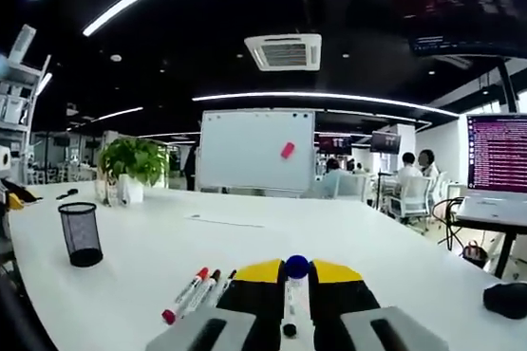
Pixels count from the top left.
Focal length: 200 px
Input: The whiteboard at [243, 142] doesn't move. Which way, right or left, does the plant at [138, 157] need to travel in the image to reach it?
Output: Right.
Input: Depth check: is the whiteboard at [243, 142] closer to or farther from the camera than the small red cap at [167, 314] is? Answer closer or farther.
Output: Farther.
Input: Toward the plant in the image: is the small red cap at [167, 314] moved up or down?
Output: Up.
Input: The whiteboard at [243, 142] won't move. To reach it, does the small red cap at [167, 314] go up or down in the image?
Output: Up.
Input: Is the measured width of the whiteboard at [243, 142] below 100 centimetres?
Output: Yep.
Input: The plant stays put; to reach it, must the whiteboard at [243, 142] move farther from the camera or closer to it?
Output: Closer.
